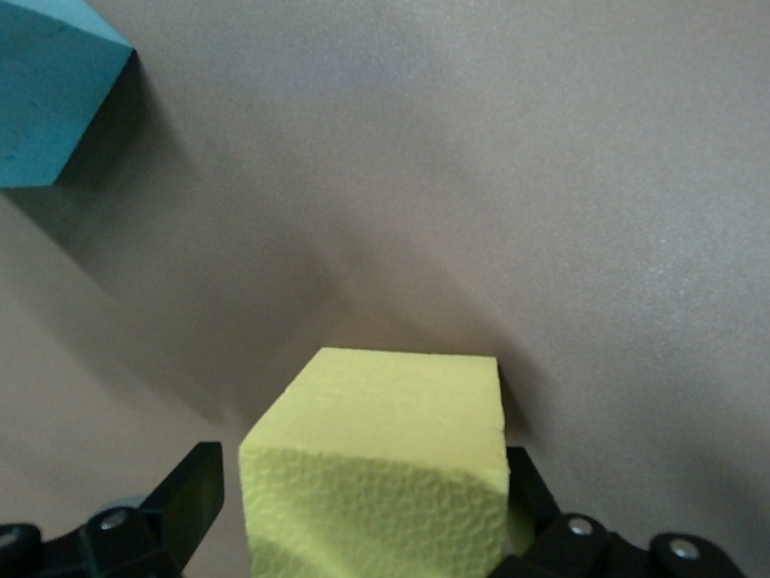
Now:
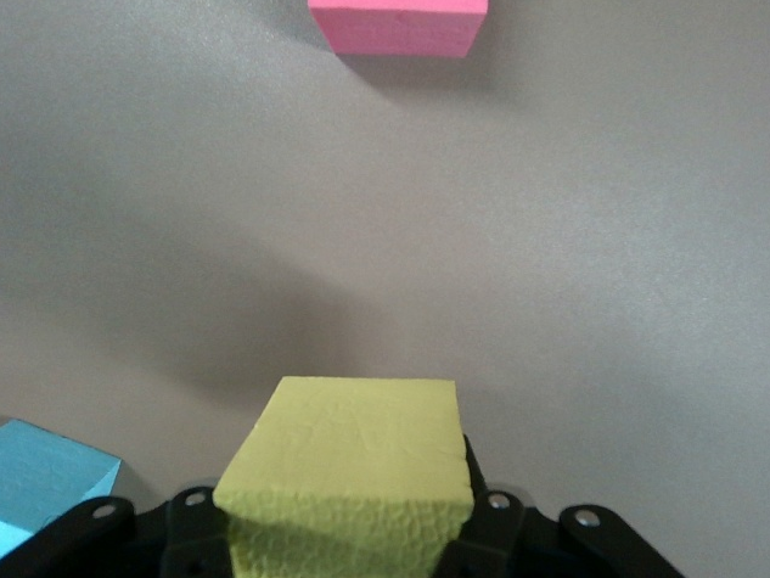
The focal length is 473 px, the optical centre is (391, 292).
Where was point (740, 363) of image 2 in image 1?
out of view
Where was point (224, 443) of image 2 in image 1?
[312, 73]
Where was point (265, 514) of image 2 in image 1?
moved
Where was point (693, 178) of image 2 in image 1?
out of view
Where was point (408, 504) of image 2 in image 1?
moved
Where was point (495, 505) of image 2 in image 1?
on the gripper
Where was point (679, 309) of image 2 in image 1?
out of view
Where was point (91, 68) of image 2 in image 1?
out of view
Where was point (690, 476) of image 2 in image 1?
out of view
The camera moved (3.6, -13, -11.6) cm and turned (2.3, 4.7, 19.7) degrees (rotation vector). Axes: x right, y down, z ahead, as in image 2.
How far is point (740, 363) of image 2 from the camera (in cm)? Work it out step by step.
Match in image 1: out of view, so can't triangulate
Depth by eye ≈ 24.3 cm
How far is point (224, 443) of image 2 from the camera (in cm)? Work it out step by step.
Match in image 1: (312, 73)
Lens distortion: small
Without the rotation = (312, 73) rotated by (-2.3, -4.7, -19.7) degrees = (207, 137)
Shift in y = 137 - 443 = -306 px
Pixels from centre = 137 - 292 = -155 px
Depth = (focal length * move down - pixels from centre * move ahead) / shift = (473 * (-13) - (-155) * (-11.6)) / (-306) = (-6149 - 1798) / (-306) = -7947 / (-306) = 26.0 cm
